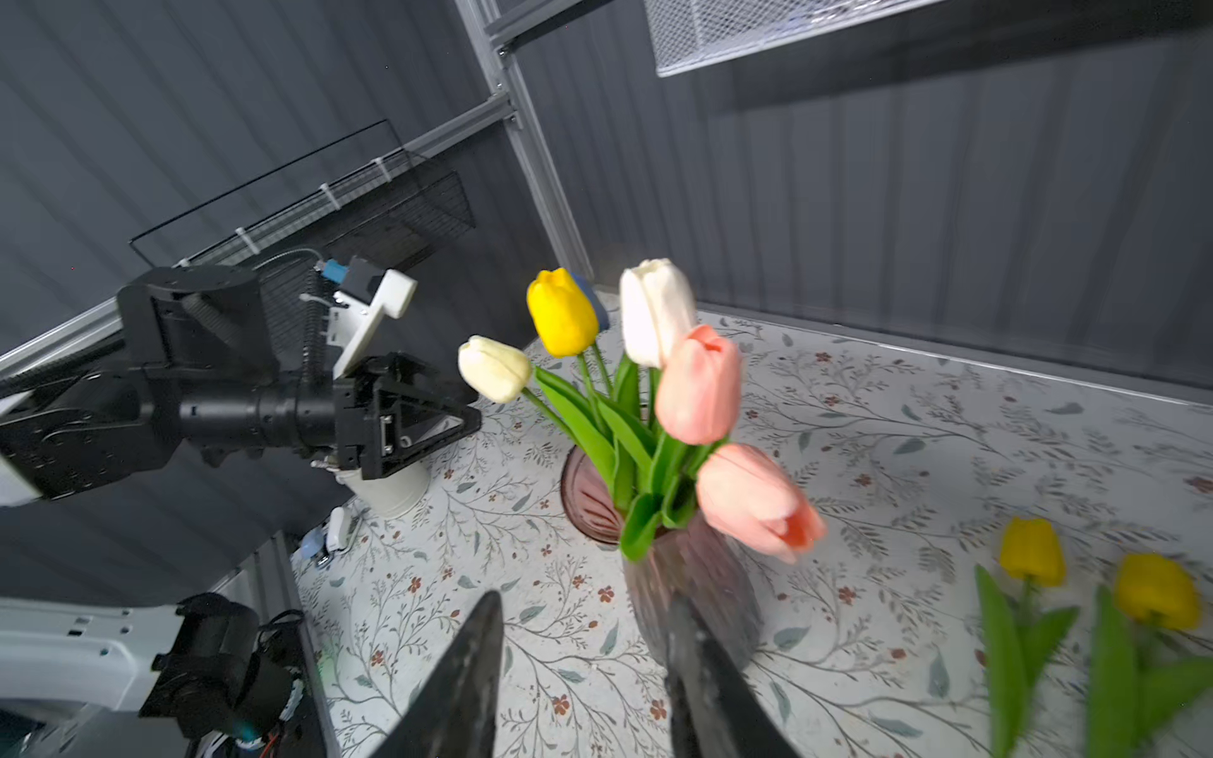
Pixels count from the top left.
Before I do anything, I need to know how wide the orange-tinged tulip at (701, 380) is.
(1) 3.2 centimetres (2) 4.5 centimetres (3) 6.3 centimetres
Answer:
(1) 3.2 centimetres
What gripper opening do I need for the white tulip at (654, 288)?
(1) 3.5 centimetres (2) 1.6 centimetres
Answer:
(1) 3.5 centimetres
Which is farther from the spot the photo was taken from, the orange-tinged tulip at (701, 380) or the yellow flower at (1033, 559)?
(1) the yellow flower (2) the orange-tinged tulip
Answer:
(1) the yellow flower
